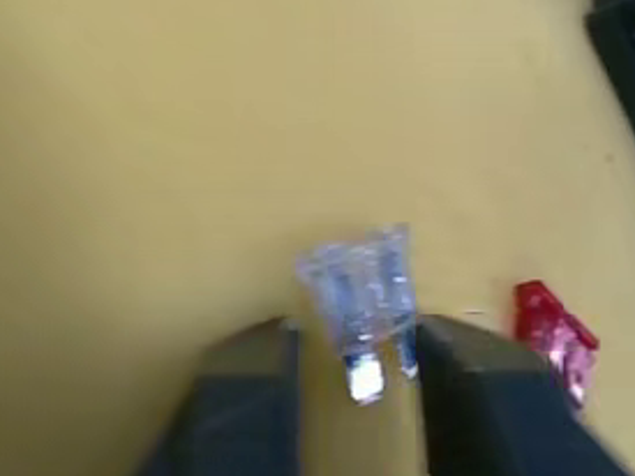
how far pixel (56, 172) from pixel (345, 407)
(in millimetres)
41 millimetres
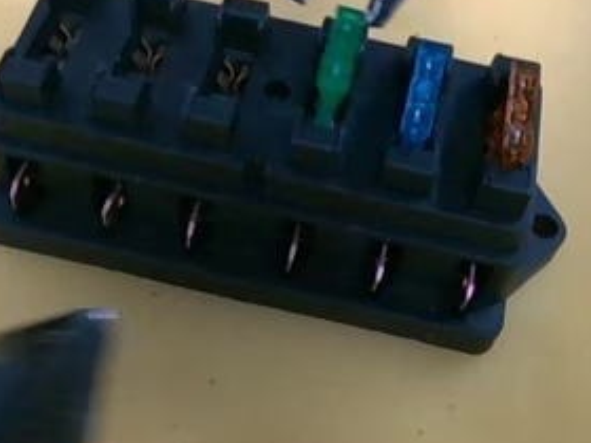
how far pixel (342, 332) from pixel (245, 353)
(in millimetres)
18 millimetres
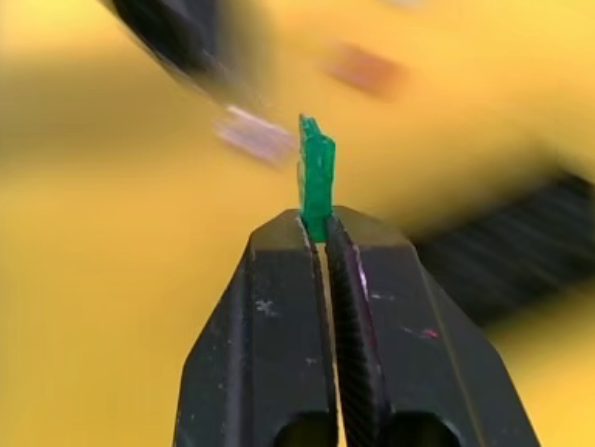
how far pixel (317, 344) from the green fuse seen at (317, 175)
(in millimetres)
37 millimetres
